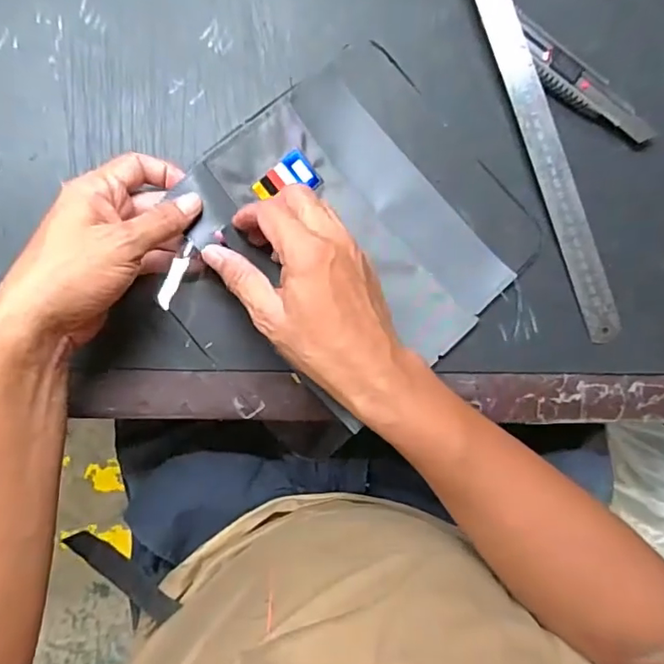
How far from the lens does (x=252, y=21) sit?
41.3cm

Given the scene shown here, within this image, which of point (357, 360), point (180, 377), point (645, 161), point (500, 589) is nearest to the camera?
point (357, 360)

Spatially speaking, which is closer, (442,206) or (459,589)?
(459,589)

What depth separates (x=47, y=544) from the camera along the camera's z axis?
1.103 feet

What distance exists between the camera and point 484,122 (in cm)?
42.5

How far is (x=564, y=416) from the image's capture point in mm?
434

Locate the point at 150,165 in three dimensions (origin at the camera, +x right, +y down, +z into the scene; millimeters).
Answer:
(-119, -110, 356)

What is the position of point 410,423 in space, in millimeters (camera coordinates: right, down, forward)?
(46, 54, 321)

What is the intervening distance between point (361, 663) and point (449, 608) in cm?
7.9

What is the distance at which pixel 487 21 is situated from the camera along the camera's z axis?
42.9 cm

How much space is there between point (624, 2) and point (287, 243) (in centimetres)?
37.6

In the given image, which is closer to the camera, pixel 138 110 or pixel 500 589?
pixel 500 589

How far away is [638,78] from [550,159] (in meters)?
0.11

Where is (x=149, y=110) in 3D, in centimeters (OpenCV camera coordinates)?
(-13.5, -16.4, 40.0)

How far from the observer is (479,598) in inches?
13.51

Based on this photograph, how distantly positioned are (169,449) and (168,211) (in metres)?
0.23

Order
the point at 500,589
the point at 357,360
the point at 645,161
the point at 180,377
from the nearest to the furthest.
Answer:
1. the point at 357,360
2. the point at 500,589
3. the point at 180,377
4. the point at 645,161

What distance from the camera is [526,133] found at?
43.0 centimetres

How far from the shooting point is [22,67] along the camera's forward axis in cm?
38.7

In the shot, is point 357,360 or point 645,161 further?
point 645,161

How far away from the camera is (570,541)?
1.079 feet

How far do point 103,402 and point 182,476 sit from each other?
104 mm

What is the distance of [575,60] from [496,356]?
24.5 centimetres
